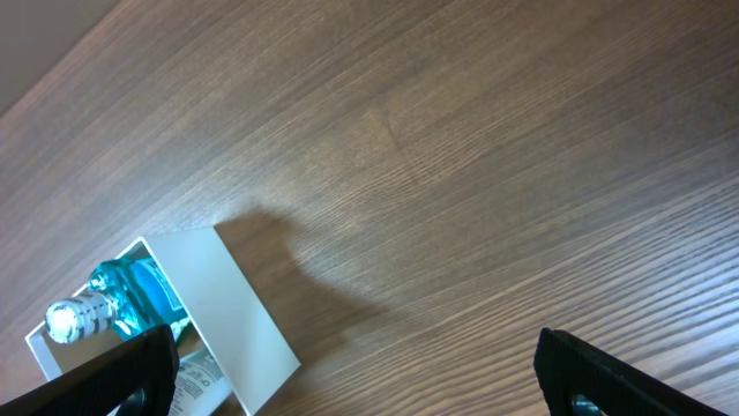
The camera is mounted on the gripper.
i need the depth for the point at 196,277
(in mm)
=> about 357 millimetres
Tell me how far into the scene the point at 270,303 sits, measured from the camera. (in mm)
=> about 416 millimetres
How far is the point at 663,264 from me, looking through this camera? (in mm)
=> about 320 millimetres
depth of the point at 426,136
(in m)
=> about 0.366 metres
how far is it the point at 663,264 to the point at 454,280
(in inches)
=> about 7.0 inches
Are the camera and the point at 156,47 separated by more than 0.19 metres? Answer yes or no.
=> yes
